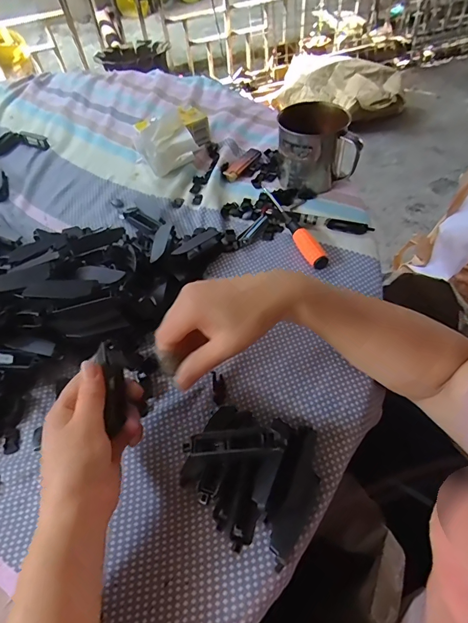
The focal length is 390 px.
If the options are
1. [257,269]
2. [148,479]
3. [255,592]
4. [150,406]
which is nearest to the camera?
[255,592]

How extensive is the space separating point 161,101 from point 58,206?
0.338 metres

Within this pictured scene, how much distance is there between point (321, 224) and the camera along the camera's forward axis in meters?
0.503

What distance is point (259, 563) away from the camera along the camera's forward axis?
0.944 feet

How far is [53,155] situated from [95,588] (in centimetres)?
64.8

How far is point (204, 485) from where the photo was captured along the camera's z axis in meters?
0.294

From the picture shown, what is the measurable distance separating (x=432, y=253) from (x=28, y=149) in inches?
43.69

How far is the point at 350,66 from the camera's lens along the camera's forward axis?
89.35 inches

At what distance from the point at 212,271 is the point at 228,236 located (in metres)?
0.063

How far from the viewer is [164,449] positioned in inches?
13.52

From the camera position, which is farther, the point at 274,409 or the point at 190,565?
the point at 274,409

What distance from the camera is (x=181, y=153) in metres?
0.595

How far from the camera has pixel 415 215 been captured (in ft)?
5.819

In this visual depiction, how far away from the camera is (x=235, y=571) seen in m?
0.285

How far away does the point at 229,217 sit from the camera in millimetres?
526

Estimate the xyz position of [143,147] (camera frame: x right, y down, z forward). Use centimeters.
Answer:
(-13.2, -24.0, 56.7)

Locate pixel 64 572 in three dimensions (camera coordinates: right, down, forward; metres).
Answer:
(-0.103, 0.159, 0.236)

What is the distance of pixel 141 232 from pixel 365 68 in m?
2.348

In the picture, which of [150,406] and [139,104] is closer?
[150,406]

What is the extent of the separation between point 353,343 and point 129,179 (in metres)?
0.441

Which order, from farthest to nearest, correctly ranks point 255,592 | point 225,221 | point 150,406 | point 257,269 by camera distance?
point 225,221, point 257,269, point 150,406, point 255,592

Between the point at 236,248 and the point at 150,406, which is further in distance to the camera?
the point at 236,248

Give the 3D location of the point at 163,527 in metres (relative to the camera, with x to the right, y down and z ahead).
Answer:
(-0.055, 0.170, 0.306)
